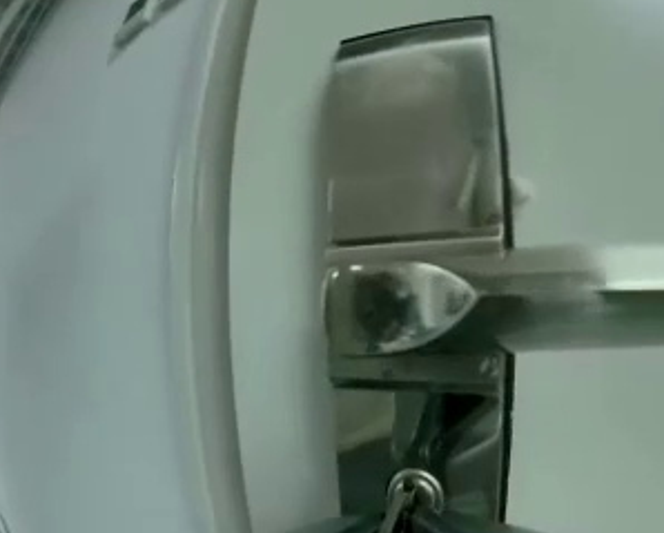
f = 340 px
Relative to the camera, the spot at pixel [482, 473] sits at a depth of 10.2 centimetres.
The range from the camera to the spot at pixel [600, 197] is 10.5 centimetres.
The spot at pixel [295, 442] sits 13.9 centimetres from the camera.
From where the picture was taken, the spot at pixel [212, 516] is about 21.5 centimetres away.
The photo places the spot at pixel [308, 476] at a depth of 13.4 centimetres.
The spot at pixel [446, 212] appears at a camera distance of 12.1 centimetres.
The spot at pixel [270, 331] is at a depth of 15.3 centimetres.
